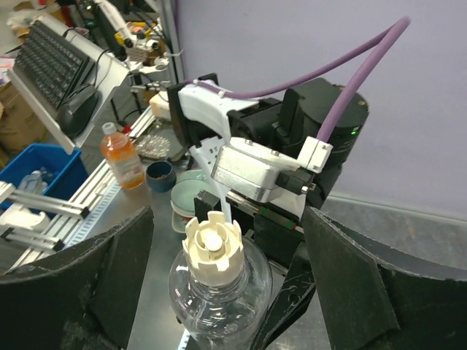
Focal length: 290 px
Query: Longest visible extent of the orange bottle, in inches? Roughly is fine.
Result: 8
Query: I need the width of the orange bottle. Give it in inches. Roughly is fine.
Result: 3
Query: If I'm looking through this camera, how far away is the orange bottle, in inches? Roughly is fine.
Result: 30
